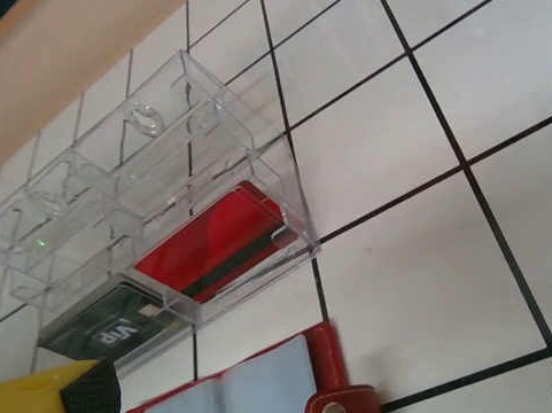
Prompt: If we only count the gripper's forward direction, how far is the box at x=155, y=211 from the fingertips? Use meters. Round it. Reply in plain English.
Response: The along-axis distance from the fingertips to the box at x=155, y=211 works out to 0.28 meters.

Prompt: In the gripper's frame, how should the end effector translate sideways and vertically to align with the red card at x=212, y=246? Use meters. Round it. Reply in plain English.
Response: To line the gripper up with the red card at x=212, y=246 in its own frame, it should move 0.07 meters left and 0.06 meters down.

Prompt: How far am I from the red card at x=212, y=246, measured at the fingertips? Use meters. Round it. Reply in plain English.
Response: The red card at x=212, y=246 sits 0.19 meters from the gripper's fingertips.

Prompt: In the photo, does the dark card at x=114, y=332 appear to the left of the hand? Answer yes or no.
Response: yes

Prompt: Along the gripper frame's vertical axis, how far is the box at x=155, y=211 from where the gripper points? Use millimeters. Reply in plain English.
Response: The up/down move of the end effector in its own frame that lines it up with the box at x=155, y=211 is 96 millimeters down.

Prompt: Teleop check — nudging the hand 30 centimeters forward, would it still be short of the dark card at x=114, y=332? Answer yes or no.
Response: no

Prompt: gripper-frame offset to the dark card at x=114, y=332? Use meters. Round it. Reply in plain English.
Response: In the end effector's own frame, reaching the dark card at x=114, y=332 takes a move of 0.14 meters left, 0.13 meters down and 0.16 meters forward.

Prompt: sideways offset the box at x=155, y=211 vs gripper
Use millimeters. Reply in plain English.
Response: The left/right gap between the gripper fingers and the box at x=155, y=211 measures 147 millimeters left.

